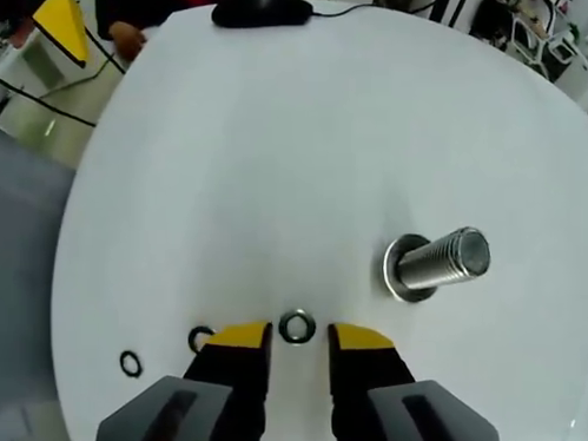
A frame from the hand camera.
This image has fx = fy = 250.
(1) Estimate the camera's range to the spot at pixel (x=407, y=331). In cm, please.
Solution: Around 12.1 centimetres.
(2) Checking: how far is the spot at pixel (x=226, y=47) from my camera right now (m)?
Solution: It's 0.192 metres away.
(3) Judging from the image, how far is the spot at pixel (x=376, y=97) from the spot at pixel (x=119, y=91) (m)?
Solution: Looks like 0.242 metres.
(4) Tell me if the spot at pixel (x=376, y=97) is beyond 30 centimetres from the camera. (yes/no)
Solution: no
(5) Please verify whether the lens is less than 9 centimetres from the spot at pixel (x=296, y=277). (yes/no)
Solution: no
